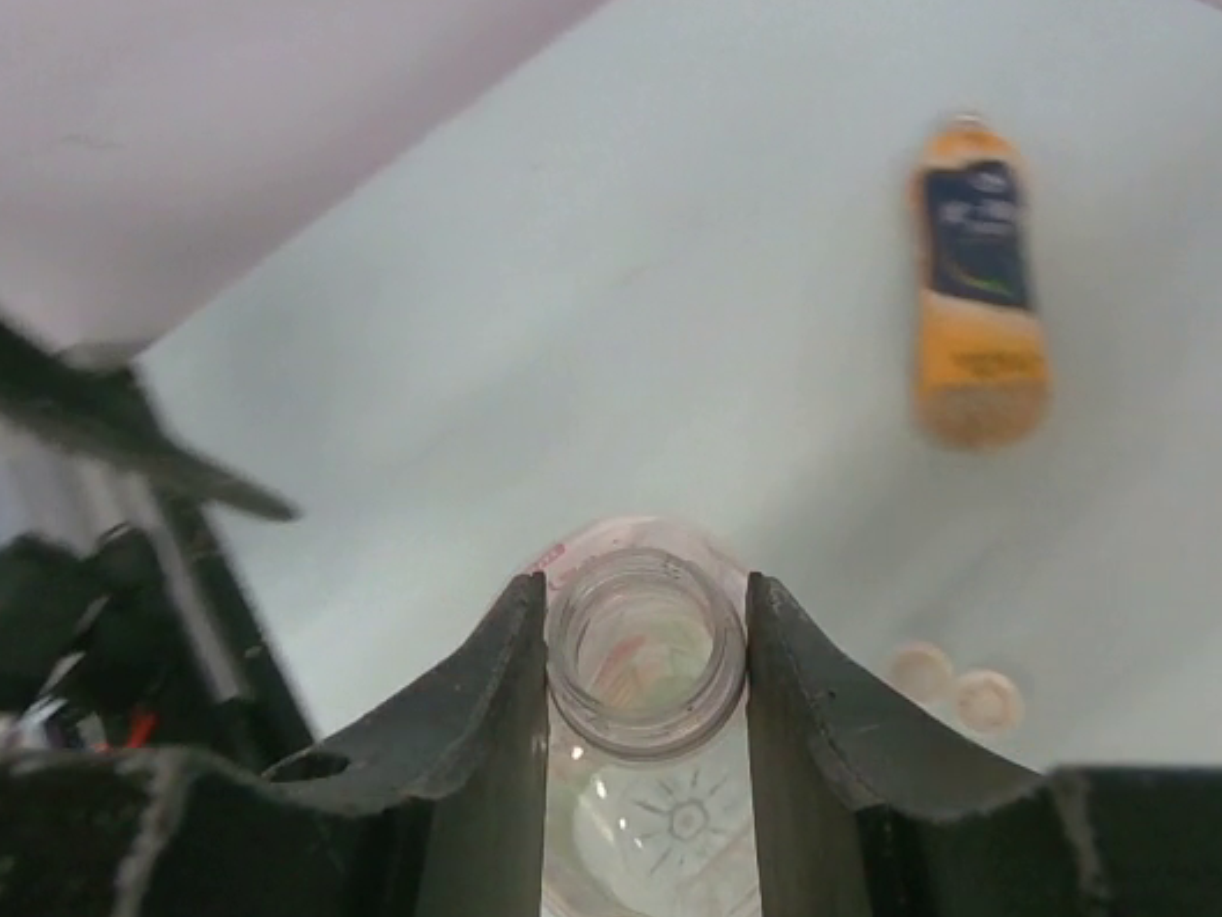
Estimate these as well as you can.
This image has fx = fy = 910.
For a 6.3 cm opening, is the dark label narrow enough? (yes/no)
Yes

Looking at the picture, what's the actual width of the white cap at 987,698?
Approximately 3.0 cm.

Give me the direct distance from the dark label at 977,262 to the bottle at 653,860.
roughly 39.2 cm

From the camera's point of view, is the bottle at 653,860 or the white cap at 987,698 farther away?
I think the white cap.

